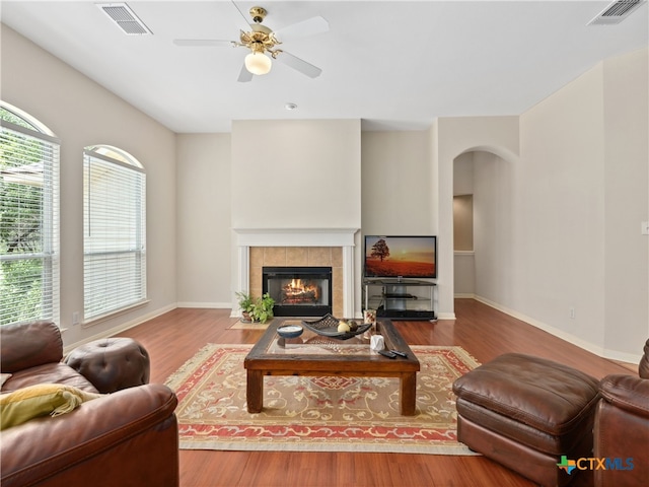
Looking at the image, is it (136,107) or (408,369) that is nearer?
(408,369)

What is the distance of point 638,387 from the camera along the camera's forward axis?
3.79 ft

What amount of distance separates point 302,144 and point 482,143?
8.87 ft

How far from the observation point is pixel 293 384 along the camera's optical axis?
2.51 metres

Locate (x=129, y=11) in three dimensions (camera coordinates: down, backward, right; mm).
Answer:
(-1806, -2377, -1521)

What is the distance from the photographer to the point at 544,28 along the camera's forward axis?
2.63 meters

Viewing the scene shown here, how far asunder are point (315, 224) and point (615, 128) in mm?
3557

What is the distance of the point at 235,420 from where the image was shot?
202cm

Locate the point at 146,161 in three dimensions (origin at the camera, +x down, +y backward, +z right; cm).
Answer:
(-121, -451, -263)

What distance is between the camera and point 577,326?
11.4 feet

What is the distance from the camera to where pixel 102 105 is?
3.63 m

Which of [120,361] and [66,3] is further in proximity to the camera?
[66,3]

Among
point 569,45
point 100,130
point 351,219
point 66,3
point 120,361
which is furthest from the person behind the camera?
point 351,219

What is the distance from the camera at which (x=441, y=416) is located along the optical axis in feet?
6.75

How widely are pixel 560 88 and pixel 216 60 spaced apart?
13.2 feet

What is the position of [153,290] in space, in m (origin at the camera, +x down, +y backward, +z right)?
(0.73, -4.69, -2.63)

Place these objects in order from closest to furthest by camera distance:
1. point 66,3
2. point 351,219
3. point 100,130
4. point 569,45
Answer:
1. point 66,3
2. point 569,45
3. point 100,130
4. point 351,219

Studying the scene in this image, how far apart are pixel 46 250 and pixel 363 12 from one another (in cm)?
360

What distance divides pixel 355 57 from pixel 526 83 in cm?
215

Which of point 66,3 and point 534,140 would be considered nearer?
point 66,3

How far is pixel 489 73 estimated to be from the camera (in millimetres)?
3354

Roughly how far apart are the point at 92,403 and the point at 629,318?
430 centimetres

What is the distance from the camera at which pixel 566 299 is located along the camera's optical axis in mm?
3664
